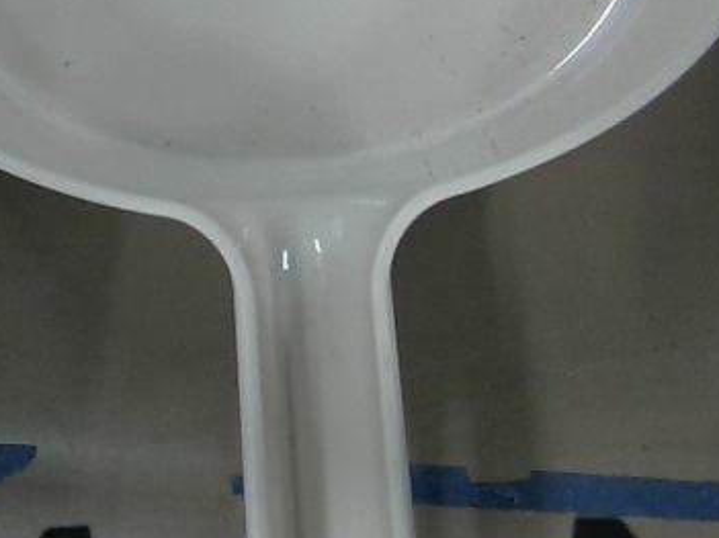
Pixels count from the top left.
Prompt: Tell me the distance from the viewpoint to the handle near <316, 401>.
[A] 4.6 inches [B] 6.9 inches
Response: [B] 6.9 inches

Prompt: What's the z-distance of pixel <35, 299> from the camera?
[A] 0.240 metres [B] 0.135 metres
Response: [A] 0.240 metres

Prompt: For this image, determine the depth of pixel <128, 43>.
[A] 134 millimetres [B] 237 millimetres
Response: [B] 237 millimetres

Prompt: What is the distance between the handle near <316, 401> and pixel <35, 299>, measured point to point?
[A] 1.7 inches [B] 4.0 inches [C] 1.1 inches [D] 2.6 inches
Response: [B] 4.0 inches

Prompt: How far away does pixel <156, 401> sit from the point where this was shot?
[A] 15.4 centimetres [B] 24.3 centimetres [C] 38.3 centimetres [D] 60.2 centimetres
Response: [B] 24.3 centimetres

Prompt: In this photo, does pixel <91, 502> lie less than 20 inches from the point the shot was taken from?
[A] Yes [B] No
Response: [A] Yes

